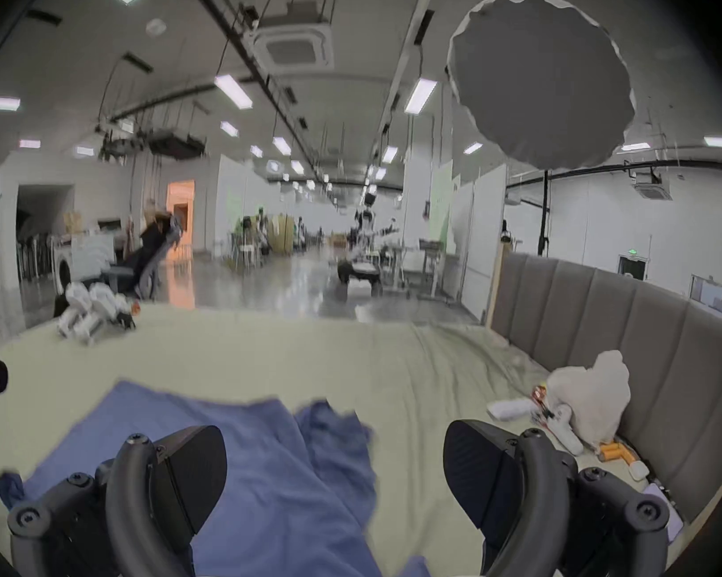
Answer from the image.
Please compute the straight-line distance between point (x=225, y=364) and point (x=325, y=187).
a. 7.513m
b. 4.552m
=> a.
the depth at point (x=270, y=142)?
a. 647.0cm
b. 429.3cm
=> a.
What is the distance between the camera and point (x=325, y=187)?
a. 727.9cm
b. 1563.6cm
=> a.
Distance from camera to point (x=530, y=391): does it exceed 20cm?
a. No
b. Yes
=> b.
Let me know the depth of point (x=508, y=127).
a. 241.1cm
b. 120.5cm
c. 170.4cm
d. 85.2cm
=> d.
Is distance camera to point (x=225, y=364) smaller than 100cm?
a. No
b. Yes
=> b.
